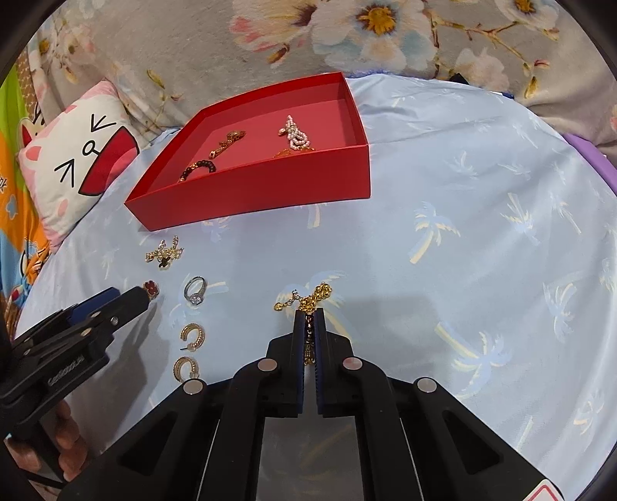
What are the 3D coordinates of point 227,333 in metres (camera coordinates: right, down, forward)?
(-0.050, 0.045, 0.134)

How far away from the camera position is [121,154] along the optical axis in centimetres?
38.3

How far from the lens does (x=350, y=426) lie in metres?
0.09

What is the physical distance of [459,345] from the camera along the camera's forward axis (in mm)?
101

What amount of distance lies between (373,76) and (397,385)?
416 mm

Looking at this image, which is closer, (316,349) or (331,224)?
(316,349)

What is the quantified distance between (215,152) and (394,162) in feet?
0.75

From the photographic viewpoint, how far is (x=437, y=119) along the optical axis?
0.779 ft

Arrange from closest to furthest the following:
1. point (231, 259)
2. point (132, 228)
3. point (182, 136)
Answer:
point (231, 259)
point (132, 228)
point (182, 136)

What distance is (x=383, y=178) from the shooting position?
193 millimetres

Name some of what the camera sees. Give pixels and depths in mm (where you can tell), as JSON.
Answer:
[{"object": "red tray", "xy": [270, 193], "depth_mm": 181}, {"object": "gold chain necklace", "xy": [312, 297]}]

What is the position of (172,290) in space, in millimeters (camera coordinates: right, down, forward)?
(-109, 25, 165)

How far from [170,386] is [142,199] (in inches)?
6.66

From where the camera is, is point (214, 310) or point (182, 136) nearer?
point (214, 310)

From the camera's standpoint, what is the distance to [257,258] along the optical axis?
0.547ft

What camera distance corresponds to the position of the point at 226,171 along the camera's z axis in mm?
162

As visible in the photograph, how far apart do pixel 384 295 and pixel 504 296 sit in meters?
0.08

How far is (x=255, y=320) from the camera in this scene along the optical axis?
0.14m
